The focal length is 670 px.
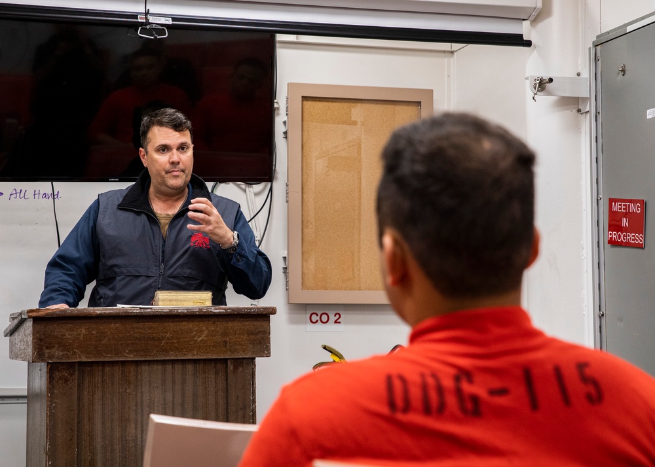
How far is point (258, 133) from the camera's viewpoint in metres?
3.71

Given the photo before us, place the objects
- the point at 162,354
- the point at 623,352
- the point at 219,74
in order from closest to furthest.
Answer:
1. the point at 162,354
2. the point at 623,352
3. the point at 219,74

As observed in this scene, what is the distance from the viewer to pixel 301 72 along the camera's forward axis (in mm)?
3832

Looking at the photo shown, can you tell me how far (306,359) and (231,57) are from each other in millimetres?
1719

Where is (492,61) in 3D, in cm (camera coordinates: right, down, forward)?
(93, -97, 379)

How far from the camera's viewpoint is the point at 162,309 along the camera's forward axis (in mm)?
2020

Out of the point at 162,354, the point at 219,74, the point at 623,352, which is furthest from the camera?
the point at 219,74

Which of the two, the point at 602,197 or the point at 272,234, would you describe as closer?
the point at 602,197

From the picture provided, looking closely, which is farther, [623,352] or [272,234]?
[272,234]

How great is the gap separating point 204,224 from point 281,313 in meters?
1.33

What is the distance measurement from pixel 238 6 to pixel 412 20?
0.81m

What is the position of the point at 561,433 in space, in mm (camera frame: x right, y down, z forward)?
(221, 190, 635)

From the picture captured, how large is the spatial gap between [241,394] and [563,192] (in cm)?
185

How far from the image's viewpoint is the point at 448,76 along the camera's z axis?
13.2 ft

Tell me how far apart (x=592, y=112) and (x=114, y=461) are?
2.36 m

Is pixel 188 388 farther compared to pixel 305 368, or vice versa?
pixel 305 368

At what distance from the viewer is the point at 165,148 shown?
297 centimetres

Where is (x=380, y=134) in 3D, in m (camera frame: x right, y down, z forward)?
(0.31, -0.58, 3.92)

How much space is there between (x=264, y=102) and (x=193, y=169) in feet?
1.79

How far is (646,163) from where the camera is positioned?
8.67ft

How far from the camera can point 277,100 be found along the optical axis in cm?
381

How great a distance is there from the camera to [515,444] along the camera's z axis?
623mm

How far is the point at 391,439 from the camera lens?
2.02 ft
